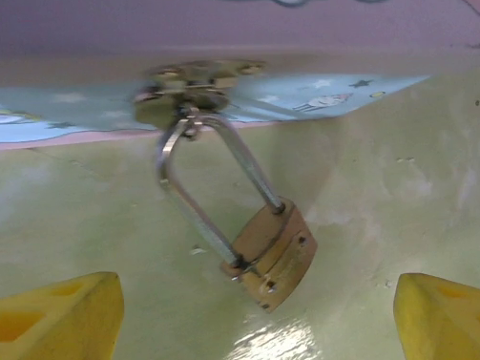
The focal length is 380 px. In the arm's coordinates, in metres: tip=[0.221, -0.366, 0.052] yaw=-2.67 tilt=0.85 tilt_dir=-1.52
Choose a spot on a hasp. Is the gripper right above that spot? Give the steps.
Hasp: at (188, 85)
Where the gripper would land: (233, 265)
Gap right in the picture ≈ -0.025 m
Gap up in the picture ≈ 0.036 m
Picture right, in the arm's axes = (cos(yaw), sin(yaw)) = (cos(-2.67), sin(-2.67)) = (-0.891, -0.454)
Picture up, in the arm's axes = (-sin(yaw), cos(yaw)) = (0.454, -0.891)
Move = gap right · picture right + gap up · picture up = -0.025 · (-0.891, -0.454) + 0.036 · (0.454, -0.891) = (0.039, -0.021) m
Target = tip + move = (0.221, -0.366) + (0.039, -0.021) = (0.260, -0.387) m
Length of the move = √(0.039² + (-0.021)²) = 0.044 m
Lined up (within 0.02 m)? 0.044 ≥ 0.02, so no
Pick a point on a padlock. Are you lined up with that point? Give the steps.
Padlock: at (272, 252)
Where the gripper would land: (233, 265)
Gap right in the picture ≈ 0.011 m
Gap up in the picture ≈ 0.003 m
Picture right, in the arm's axes = (cos(yaw), sin(yaw)) = (cos(-2.67), sin(-2.67)) = (-0.891, -0.454)
Picture up, in the arm's axes = (-sin(yaw), cos(yaw)) = (0.454, -0.891)
Move = gap right · picture right + gap up · picture up = 0.011 · (-0.891, -0.454) + 0.003 · (0.454, -0.891) = (-0.008, -0.008) m
Target = tip + move = (0.221, -0.366) + (-0.008, -0.008) = (0.213, -0.374) m
Length of the move = √((-0.008)² + (-0.008)²) = 0.011 m
Lined up (within 0.02 m)? 0.011 < 0.02, so yes
